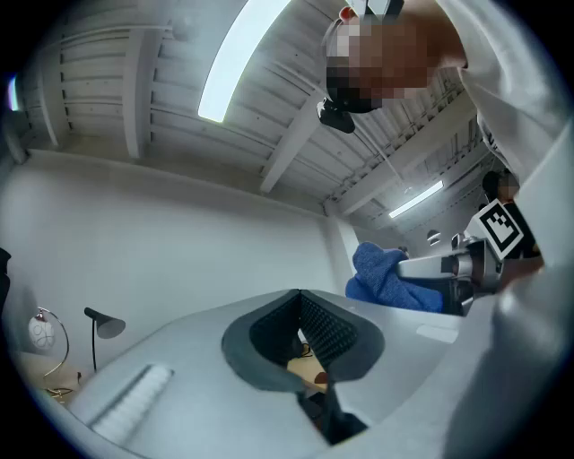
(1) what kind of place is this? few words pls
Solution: Indoor workspace with a high white ceiling
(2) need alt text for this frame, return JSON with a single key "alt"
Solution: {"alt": "Fisheye wrist-camera view of a gripper in a white room, with a person wearing head-mounted gear and a blue cloth item at right"}
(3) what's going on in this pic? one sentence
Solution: A person with gear strapped to their head leans in at the upper right, while a blue fabric item sits by a handheld device with a black-and-white square marker, seen past the gripper's dark jaws.
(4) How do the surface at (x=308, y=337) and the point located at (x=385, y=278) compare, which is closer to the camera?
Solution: That would be the surface at (x=308, y=337).
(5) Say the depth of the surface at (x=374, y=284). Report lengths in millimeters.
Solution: Looks like 145 millimeters.
